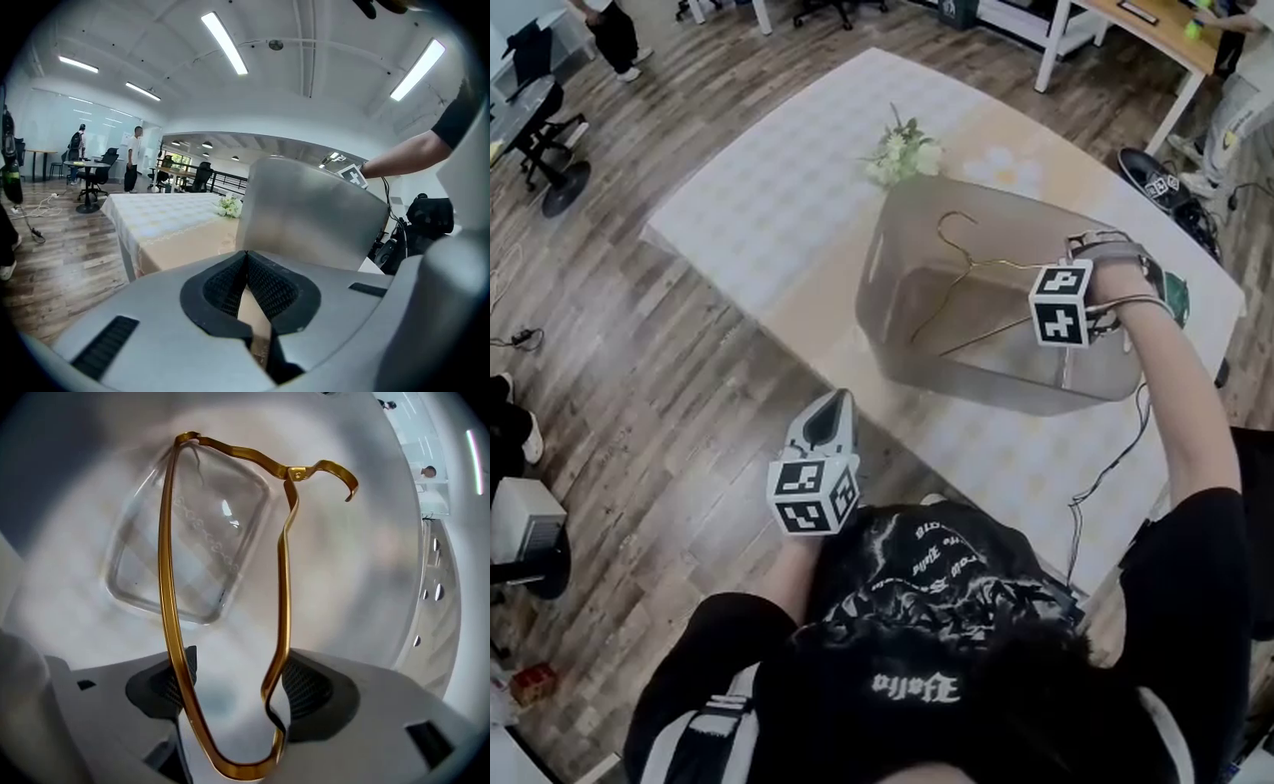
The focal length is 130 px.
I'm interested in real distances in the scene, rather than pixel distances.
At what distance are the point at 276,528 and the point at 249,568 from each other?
0.334 feet

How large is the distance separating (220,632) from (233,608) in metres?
0.06

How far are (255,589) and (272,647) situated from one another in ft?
0.58

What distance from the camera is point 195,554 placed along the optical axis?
0.19m

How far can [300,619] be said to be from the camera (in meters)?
0.34

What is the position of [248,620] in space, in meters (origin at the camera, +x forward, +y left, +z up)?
(0.268, -0.007, -0.070)

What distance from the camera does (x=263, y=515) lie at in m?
0.22

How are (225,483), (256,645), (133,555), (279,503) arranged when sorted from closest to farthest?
(133,555), (225,483), (279,503), (256,645)

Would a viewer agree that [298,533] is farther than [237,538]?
Yes

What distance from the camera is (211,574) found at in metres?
0.21

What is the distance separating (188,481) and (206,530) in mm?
89

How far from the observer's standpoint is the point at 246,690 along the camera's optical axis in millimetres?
331

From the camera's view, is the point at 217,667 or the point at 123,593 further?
the point at 217,667

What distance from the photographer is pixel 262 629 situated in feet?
0.95

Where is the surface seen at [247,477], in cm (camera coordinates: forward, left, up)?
(19.3, -0.7, 20.6)

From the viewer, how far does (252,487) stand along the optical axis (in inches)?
7.97

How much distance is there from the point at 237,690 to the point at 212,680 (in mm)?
103

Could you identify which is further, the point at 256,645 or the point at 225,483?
the point at 256,645

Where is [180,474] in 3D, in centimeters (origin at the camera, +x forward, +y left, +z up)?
(14.9, 10.0, 18.3)

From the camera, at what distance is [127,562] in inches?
5.77

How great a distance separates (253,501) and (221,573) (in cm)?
14.7

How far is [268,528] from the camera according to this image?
0.771 ft

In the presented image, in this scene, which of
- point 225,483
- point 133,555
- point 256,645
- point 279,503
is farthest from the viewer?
point 256,645
